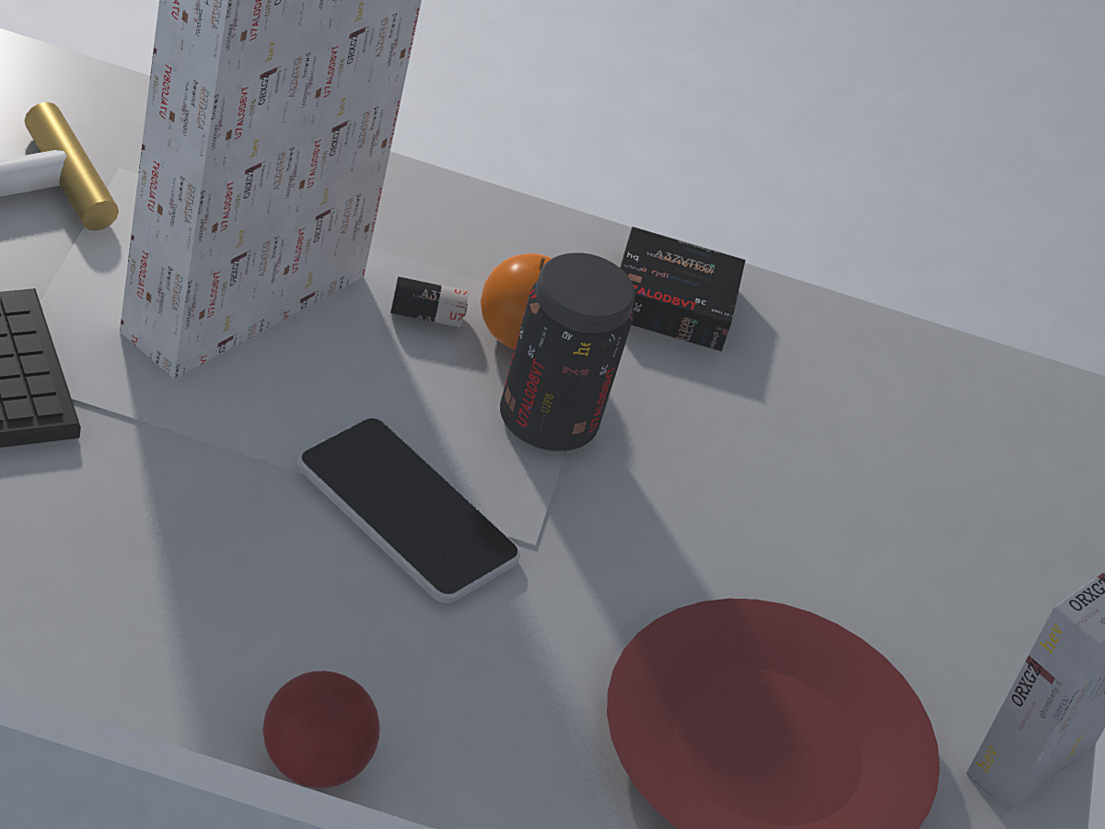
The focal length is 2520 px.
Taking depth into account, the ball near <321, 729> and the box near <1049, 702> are 43 cm apart.
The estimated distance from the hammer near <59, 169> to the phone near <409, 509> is 37 cm.
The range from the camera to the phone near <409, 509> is 161 cm.
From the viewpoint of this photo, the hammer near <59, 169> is 175 cm away.
